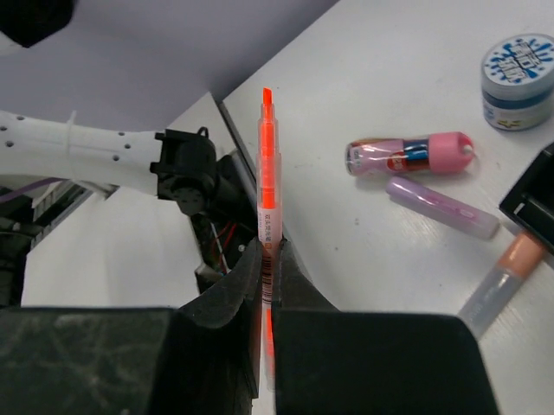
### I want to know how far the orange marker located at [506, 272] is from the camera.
29.7 cm

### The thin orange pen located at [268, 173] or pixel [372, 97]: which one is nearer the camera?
The thin orange pen located at [268, 173]

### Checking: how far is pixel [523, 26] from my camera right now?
40.3 cm

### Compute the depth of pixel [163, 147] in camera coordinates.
39.8 cm

